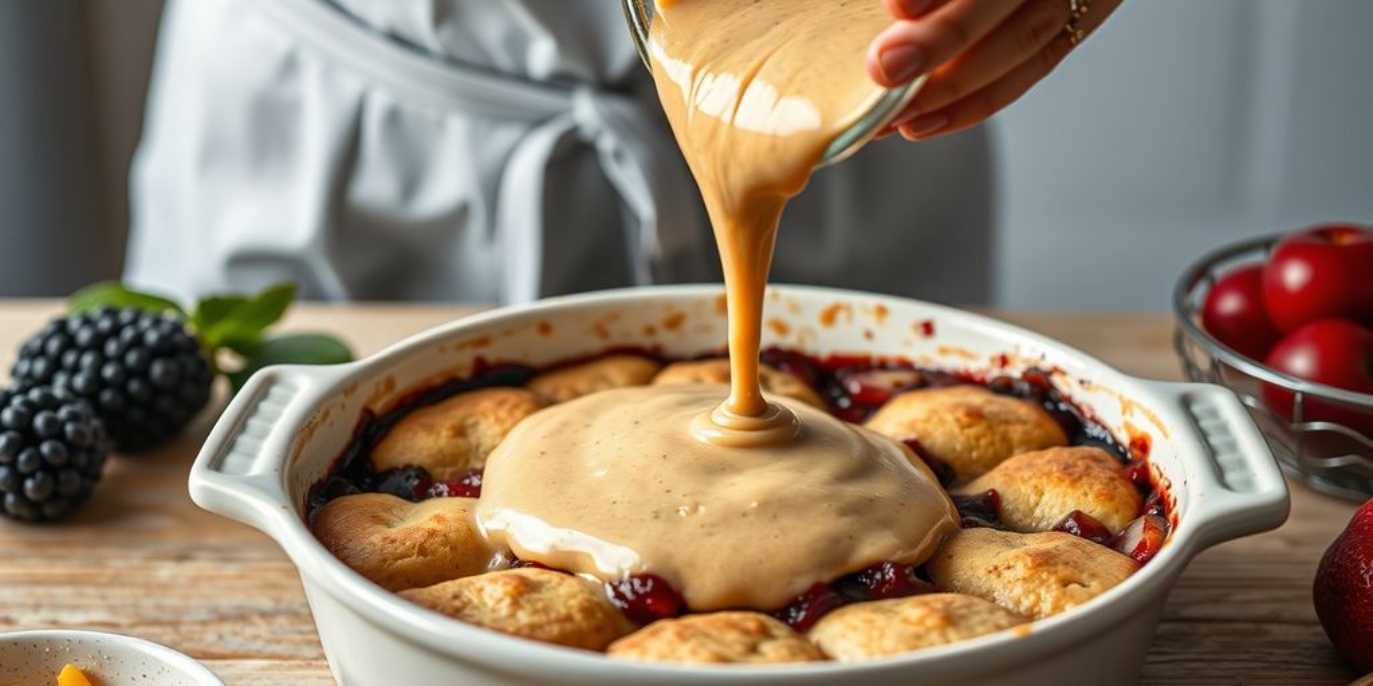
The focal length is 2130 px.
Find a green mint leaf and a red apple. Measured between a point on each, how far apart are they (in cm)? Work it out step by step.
Green mint leaf: at (291, 354), depth ≈ 58.1 cm
Red apple: at (1240, 312), depth ≈ 57.2 cm
Gap in the image plane ≈ 25.7 cm
Depth gap = 58.1 − 57.2 = 0.9 cm
Total distance = √(gap in the image plane² + depth gap²) = √(25.7² + 0.9²) = 25.7 cm
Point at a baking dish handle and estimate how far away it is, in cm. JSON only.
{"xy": [1227, 464], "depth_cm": 44.6}
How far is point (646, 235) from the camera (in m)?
0.627
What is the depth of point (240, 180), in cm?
66.3
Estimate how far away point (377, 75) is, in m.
0.629
